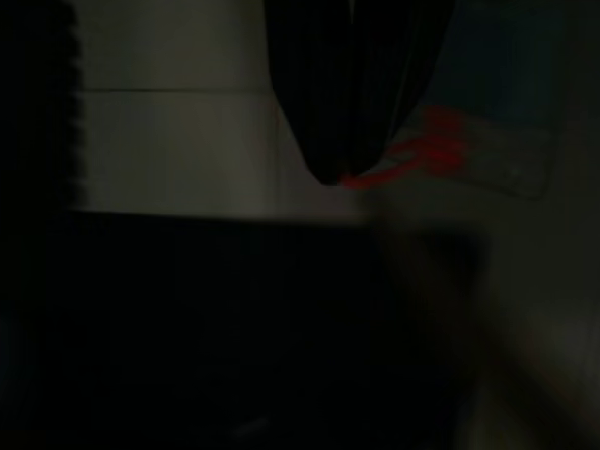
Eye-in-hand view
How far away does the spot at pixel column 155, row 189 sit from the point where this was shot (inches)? approx. 31.7 in
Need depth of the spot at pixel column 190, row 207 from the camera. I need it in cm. approx. 79.5 cm
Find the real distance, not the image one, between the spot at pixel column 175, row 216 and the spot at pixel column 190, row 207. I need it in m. approx. 0.036 m
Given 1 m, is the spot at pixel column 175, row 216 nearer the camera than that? yes
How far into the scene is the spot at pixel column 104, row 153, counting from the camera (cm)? approx. 81.3 cm
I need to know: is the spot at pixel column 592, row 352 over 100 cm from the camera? no
